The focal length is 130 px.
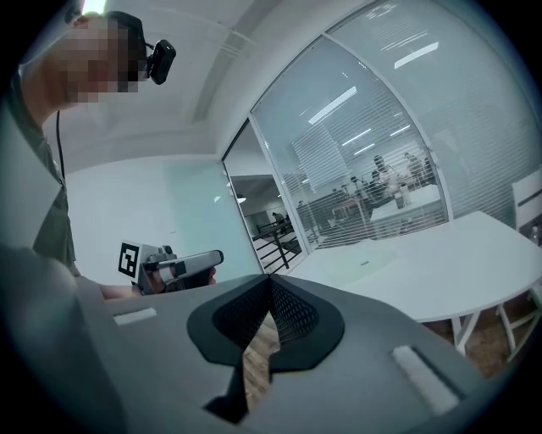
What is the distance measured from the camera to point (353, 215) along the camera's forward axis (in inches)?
30.66

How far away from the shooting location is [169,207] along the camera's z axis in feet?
4.208

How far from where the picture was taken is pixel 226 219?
1.670m

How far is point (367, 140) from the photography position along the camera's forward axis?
599 mm

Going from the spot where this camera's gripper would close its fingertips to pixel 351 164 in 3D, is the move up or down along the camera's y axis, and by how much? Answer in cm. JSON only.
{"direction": "up", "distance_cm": 36.1}

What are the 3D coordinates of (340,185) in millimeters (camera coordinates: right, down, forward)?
(467, -184, 804)

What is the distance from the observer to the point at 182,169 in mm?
1466

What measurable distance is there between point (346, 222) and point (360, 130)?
0.615 meters

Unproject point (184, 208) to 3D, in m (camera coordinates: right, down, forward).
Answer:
(-1.066, -0.038, 1.380)

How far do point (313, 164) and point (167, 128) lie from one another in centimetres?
224.6

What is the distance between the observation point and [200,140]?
1.727m

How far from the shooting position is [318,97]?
71.0 cm

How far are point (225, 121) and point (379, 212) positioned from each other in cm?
200.8

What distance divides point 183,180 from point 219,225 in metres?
0.765

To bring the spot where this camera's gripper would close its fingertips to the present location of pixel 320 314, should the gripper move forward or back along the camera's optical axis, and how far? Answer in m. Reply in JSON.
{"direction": "back", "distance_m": 0.050}

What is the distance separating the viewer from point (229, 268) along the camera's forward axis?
1.518 metres

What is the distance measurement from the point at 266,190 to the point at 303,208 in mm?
2608

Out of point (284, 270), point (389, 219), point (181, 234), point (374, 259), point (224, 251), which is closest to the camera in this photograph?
point (374, 259)

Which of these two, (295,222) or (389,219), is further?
(295,222)

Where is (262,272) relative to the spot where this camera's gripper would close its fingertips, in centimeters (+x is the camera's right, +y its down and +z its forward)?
(-12.0, 82.8, 164.8)

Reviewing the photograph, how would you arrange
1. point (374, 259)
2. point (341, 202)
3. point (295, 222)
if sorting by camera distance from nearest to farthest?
point (374, 259), point (341, 202), point (295, 222)

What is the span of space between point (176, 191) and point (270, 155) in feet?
4.017

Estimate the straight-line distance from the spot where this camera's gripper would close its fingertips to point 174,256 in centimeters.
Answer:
22.1

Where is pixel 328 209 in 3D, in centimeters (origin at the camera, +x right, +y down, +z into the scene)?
(42.0, -1.7, 90.5)

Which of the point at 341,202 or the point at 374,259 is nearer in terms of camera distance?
the point at 374,259

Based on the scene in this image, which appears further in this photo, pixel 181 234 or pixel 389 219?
pixel 181 234

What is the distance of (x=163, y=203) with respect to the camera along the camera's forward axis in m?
1.244
